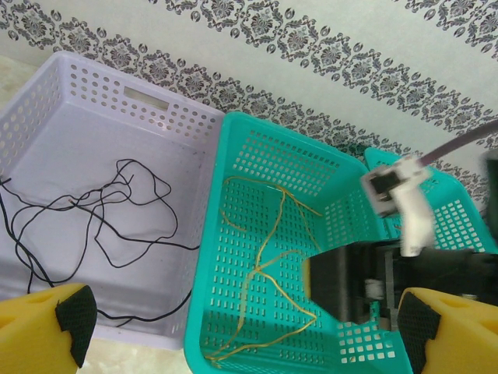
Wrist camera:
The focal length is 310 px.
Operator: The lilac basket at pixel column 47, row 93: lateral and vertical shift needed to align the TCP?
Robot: Left by 268 millimeters, then up by 9 millimeters
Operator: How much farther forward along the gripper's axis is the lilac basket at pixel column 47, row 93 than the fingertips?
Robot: Around 351 millimeters
